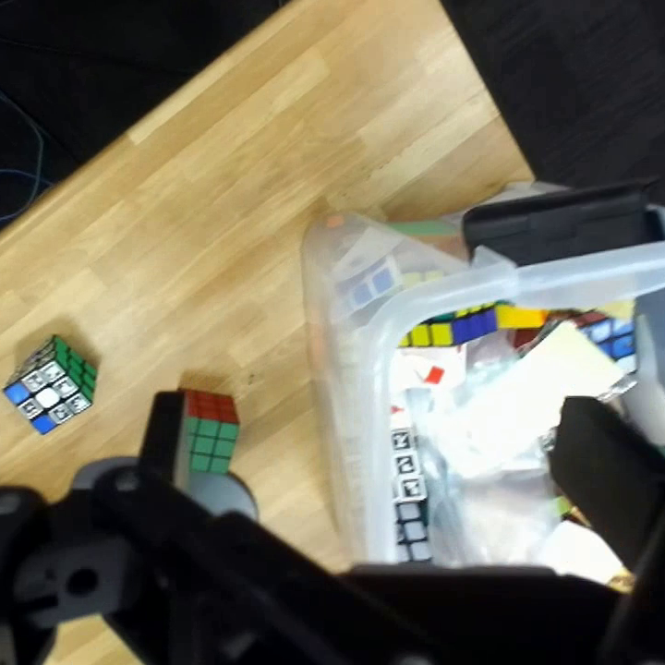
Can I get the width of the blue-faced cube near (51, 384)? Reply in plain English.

Best guess: 6.9 cm.

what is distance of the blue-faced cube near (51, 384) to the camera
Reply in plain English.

Roughly 56.7 cm from the viewpoint.

